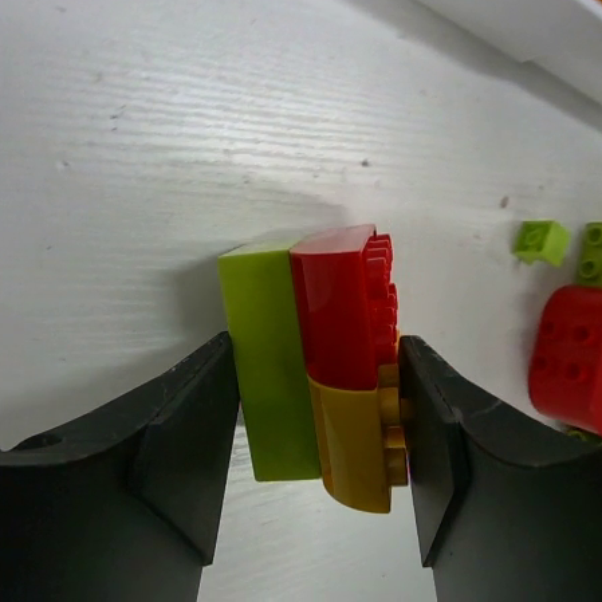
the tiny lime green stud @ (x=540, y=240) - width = 2.2 centimeters.
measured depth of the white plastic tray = 18.1 centimeters.
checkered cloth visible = No.
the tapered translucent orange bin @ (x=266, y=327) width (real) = Tapered translucent orange bin not visible.
